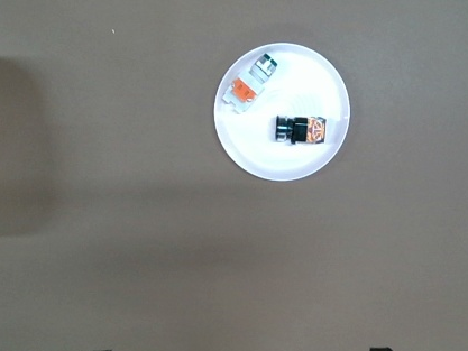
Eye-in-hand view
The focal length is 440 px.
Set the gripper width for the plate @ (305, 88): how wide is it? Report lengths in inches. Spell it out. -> seven inches
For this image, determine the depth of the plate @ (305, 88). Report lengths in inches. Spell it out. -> twenty-three inches
